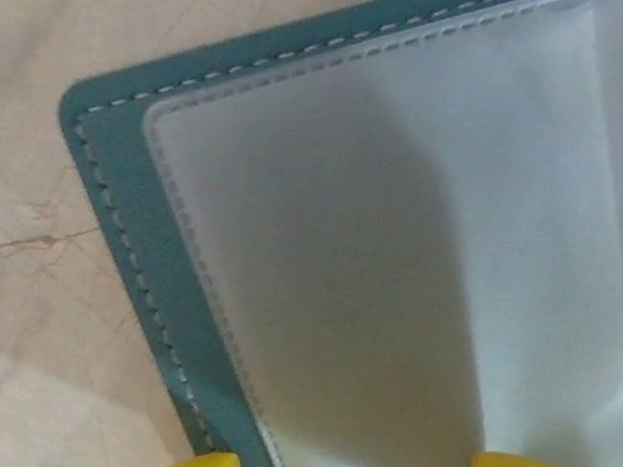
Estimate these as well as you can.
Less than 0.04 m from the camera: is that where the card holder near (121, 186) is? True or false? false
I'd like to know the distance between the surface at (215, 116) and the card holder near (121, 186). about 0.017 m
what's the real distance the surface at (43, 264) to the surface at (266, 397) about 0.039 m
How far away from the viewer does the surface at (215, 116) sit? about 0.082 m
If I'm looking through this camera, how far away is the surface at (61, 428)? about 0.104 m
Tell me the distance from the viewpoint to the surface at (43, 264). about 0.096 m
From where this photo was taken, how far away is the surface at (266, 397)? about 0.093 m
